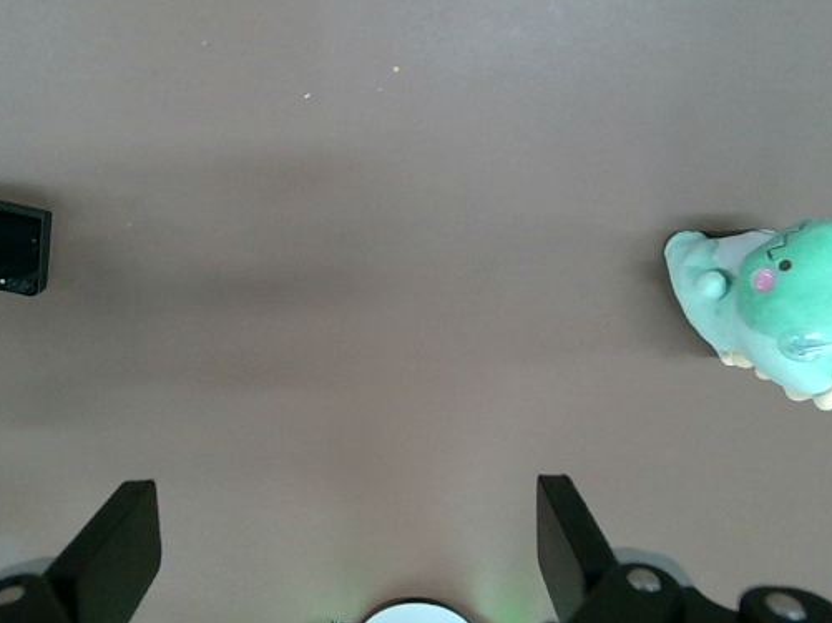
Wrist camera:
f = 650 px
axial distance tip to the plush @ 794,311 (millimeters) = 266
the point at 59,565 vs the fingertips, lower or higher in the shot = lower
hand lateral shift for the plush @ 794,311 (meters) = right by 0.29
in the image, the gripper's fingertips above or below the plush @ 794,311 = below
